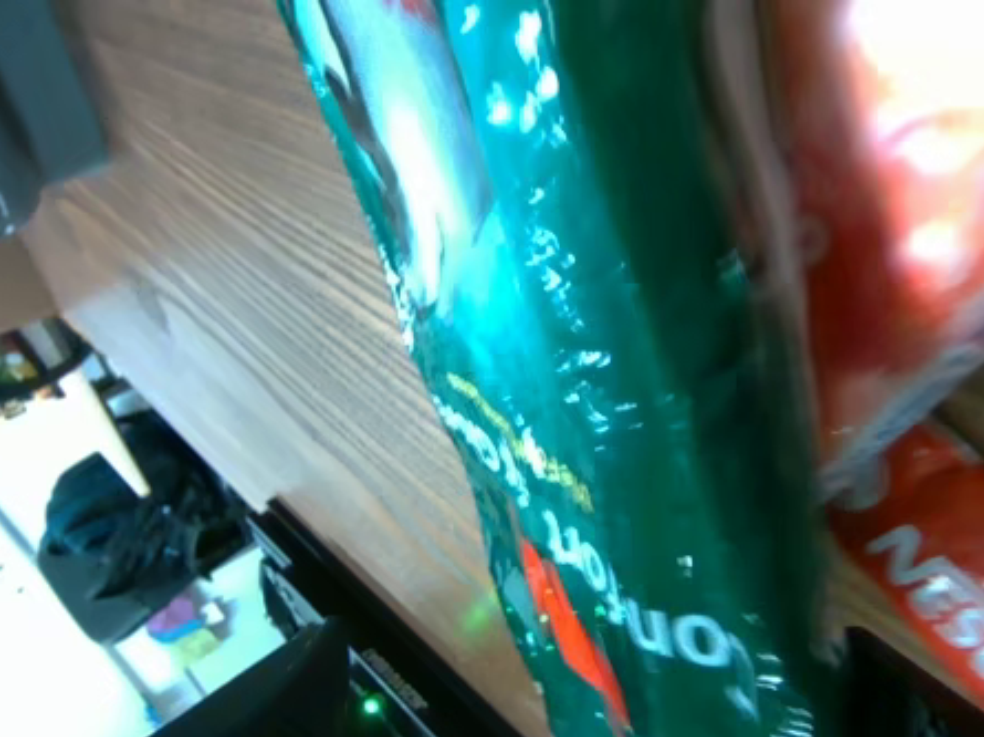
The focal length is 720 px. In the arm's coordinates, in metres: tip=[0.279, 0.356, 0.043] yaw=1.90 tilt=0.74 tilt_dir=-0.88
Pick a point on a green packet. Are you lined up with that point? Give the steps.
Green packet: pixel (518, 113)
Spot straight below the gripper: (606, 638)
Error right in the image ≈ -0.010 m
Error up in the image ≈ 0.068 m
Image right, in the arm's axes = (cos(yaw), sin(yaw)) = (cos(1.90), sin(1.90)) = (-0.323, 0.946)
Image up, in the arm's axes = (-sin(yaw), cos(yaw)) = (-0.946, -0.323)
Move = error right × image right + error up × image up = -0.010 × (-0.323, 0.946) + 0.068 × (-0.946, -0.323) = (-0.061, -0.031) m
Target = tip + move = (0.279, 0.356) + (-0.061, -0.031) = (0.218, 0.325) m
Distance to move = √((-0.061)² + (-0.031)²) = 0.068 m
Lined up (within 0.02 m)? 0.068 ≥ 0.02, so no
